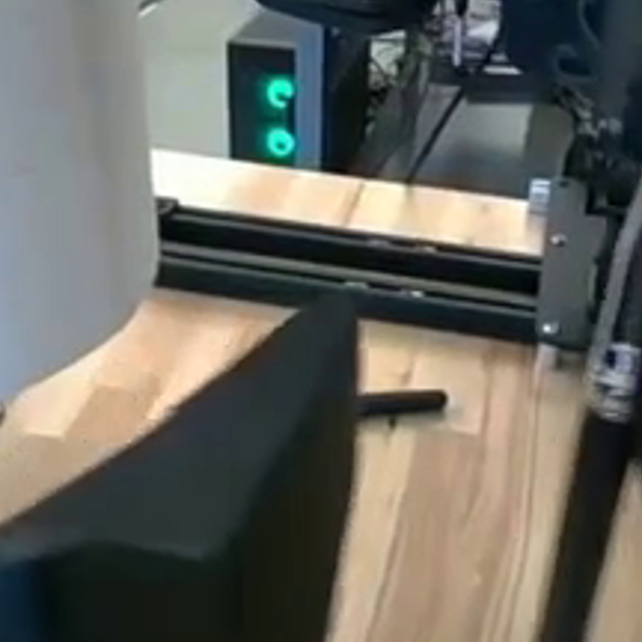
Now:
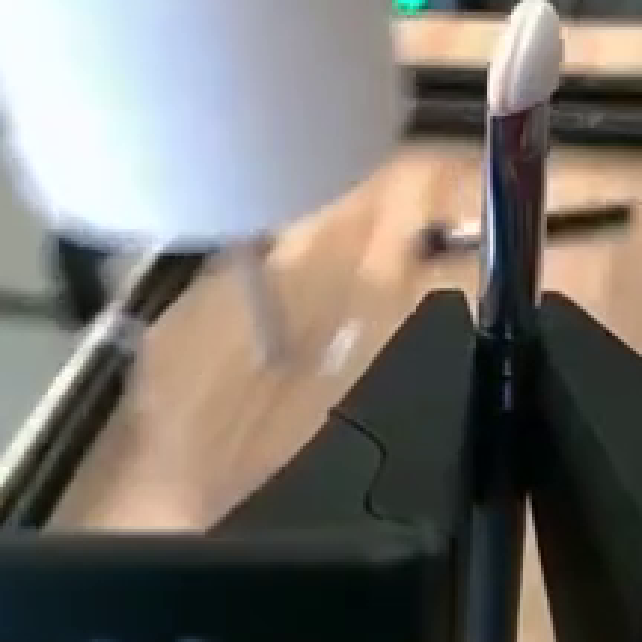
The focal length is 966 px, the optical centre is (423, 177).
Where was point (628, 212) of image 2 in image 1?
[444, 399]
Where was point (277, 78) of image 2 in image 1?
out of view
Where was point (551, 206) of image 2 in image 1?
[358, 385]
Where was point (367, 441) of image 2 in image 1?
on the gripper
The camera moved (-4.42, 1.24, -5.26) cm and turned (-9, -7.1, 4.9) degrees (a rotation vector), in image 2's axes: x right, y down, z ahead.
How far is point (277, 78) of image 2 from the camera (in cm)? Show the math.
Match in image 1: out of view, so can't triangulate
Estimated depth ≈ 32.1 cm
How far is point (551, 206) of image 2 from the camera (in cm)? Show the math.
Match in image 1: (358, 385)
Lens distortion: small
Corrected for the turn = (358, 385) rotated by (9, 7.1, -4.9) degrees = (489, 230)
Shift in x = 489 - 551 = -62 px
Pixels from centre = 489 - 423 = 66 px
Depth = (focal length · move right - pixels from centre · move ahead) / shift = (966 · (-4.42) - 66 · (-5.26)) / (-62) = (-4269.72 - (-347.16)) / (-62) = -3922.56 / (-62) = 63.3 cm
